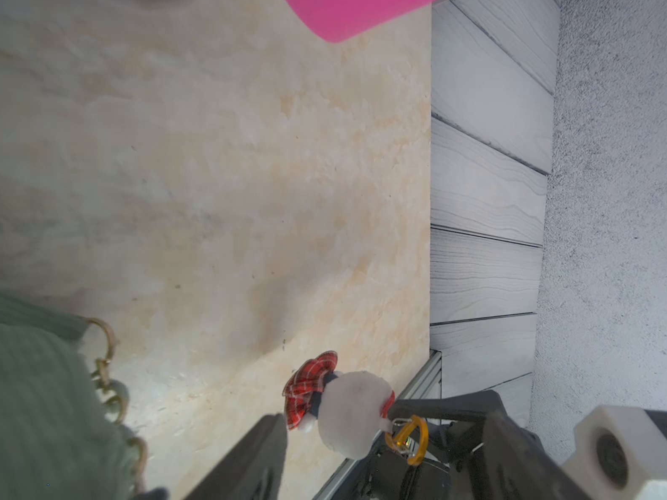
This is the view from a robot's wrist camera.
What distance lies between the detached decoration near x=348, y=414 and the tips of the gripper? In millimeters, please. 108 mm
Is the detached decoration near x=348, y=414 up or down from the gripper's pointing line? down
